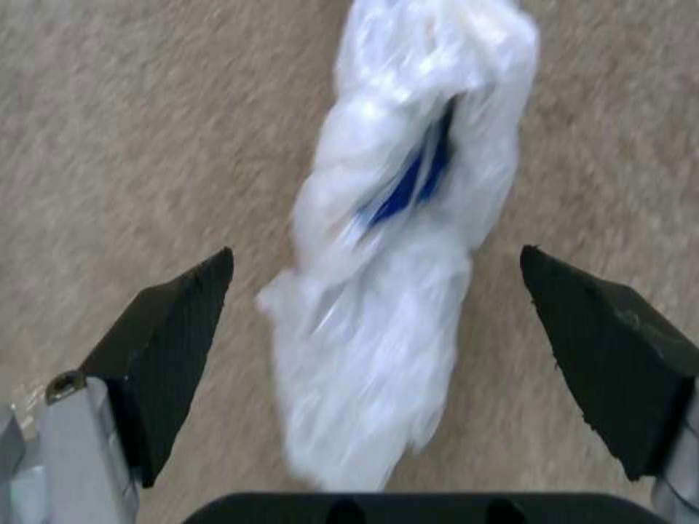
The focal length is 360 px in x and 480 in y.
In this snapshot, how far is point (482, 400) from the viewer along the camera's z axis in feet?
0.435

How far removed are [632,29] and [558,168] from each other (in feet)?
0.148

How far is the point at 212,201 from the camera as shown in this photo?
0.159 m

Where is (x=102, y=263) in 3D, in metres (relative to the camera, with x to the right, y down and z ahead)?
(-0.121, 0.001, 0.170)

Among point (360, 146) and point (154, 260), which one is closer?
point (360, 146)

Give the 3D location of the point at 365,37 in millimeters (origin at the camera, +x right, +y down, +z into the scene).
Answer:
(4, -50, 104)

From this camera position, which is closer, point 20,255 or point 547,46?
point 547,46

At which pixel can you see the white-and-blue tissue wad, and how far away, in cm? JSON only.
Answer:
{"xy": [392, 247], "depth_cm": 11.2}

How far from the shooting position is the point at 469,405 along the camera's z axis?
0.438 ft

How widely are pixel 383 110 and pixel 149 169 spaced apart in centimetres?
12.5

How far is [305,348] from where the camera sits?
115 mm

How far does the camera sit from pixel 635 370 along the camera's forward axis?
75mm

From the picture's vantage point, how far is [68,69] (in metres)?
0.180

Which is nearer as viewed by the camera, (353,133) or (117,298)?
(353,133)

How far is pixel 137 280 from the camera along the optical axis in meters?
0.166

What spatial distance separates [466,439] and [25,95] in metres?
0.249

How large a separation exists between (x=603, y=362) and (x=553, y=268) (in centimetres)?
2.5

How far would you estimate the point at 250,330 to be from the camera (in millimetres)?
153
